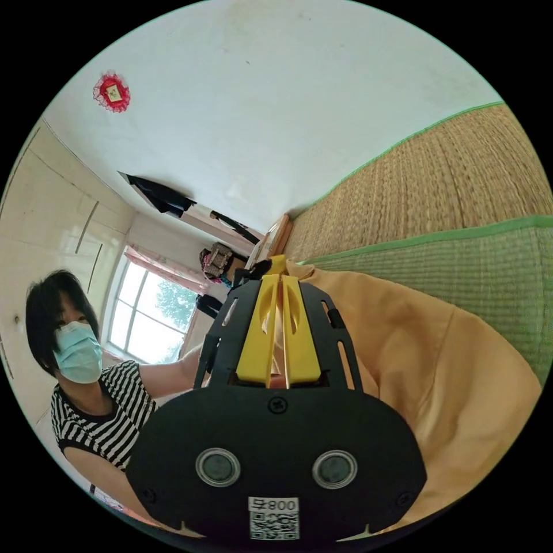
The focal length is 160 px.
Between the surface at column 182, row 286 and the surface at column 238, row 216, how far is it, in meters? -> That's roughly 3.28 metres.
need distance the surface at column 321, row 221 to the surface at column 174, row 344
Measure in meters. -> Close to 5.27 metres.
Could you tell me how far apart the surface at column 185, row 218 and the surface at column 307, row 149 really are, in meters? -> Around 2.81 metres.
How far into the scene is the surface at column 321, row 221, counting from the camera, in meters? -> The surface at column 321, row 221 sits about 0.67 metres away.
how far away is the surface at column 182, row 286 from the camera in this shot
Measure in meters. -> That's 3.79 metres.
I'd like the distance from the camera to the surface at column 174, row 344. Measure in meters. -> Roughly 4.13 metres.
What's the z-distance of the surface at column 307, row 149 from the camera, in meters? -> Maybe 0.53 metres.
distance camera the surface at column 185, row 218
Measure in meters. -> Looks like 2.56 metres.
